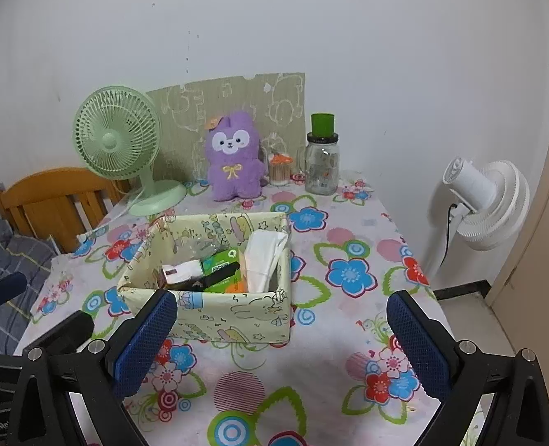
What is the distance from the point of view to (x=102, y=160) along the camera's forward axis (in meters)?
0.445

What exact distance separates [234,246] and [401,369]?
0.290 meters

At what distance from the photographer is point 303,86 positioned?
58.0 centimetres

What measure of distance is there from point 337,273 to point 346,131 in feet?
1.411

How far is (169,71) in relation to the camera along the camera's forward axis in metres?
0.547

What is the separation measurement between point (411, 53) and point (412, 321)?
2.387 feet

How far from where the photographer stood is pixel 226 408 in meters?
0.219

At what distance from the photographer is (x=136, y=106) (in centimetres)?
41.4

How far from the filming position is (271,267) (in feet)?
0.927

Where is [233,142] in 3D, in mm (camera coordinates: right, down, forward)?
(-97, -190, 575)

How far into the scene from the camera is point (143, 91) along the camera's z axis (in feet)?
1.873

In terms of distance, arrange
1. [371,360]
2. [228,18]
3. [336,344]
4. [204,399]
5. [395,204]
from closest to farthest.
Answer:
[204,399] → [371,360] → [336,344] → [228,18] → [395,204]

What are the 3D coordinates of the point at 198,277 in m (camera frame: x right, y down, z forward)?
(-0.091, 0.065, 0.290)

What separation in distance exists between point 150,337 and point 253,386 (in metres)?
0.216

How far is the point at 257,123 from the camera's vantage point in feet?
2.090

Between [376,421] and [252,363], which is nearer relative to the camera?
[376,421]

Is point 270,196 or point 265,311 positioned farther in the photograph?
point 270,196

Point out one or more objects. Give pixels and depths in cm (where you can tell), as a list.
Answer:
- glass jar [322,164]
- paper-covered box [234,315]: 25.0 cm
- flowery worktop [345,226]: 48.5 cm
- green fan [118,144]: 43.1 cm
- purple plush toy [236,158]: 57.0 cm
- white tissue pack [265,259]: 28.3 cm
